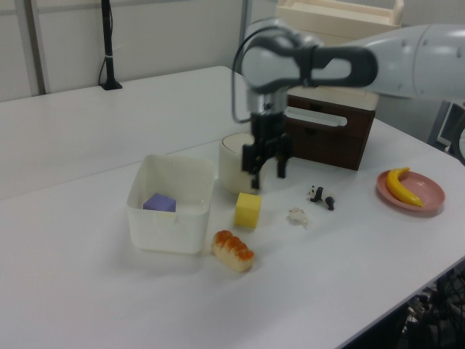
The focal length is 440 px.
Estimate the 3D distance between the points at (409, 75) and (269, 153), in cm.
37.3
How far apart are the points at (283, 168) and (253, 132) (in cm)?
12.7
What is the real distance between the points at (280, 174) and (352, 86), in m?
0.374
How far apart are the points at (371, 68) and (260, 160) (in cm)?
35.1
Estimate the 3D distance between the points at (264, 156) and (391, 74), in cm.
35.5
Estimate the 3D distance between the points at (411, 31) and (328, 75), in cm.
13.4
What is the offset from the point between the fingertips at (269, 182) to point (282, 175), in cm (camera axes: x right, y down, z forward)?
3.3, -1.5, 2.4
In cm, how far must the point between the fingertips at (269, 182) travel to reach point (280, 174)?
4.3
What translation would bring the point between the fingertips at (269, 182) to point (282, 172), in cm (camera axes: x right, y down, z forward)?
3.1, -2.2, 2.3
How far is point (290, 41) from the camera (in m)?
0.802
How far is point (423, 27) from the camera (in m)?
0.659
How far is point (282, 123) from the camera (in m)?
0.952
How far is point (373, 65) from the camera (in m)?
0.669
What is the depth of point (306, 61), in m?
0.723
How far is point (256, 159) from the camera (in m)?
0.969
